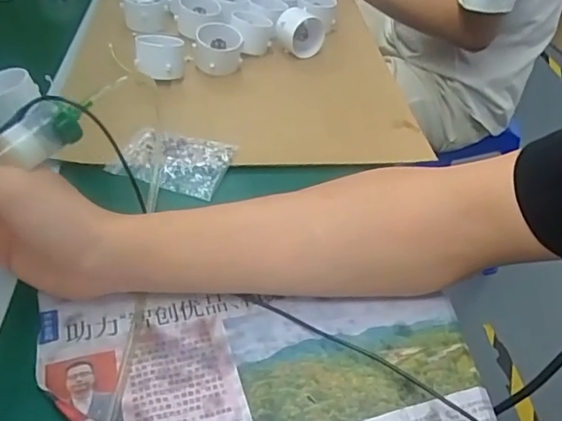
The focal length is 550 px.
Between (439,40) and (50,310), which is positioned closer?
(50,310)

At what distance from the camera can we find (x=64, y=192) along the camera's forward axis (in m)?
0.34

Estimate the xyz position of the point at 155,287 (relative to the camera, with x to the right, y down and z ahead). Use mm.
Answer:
(-82, 50, 365)

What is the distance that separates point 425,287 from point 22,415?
26.1 cm

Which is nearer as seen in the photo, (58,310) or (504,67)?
(58,310)

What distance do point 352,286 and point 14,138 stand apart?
230mm

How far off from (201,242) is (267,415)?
0.371 ft

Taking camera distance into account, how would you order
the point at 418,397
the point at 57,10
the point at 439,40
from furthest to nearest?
the point at 439,40 → the point at 57,10 → the point at 418,397

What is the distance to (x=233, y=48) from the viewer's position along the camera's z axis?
2.000 ft

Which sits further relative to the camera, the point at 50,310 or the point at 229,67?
the point at 229,67

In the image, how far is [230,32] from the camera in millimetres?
625

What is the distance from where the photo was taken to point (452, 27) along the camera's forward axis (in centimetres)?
95.7

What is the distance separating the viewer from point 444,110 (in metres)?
1.00

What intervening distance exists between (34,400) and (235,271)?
0.448ft

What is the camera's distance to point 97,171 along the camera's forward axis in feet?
1.54

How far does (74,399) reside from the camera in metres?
0.32

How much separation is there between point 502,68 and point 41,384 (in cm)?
91.5

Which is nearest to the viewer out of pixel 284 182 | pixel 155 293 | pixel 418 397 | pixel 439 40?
pixel 418 397

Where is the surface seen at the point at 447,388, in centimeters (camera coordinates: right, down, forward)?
(10.4, 11.1, 33.9)

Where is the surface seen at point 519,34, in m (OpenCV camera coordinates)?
(0.421, -0.311, 0.957)

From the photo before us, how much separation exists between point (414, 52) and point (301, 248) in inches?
29.56

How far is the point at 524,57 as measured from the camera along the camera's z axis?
3.224ft

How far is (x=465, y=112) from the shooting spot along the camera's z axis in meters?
1.01
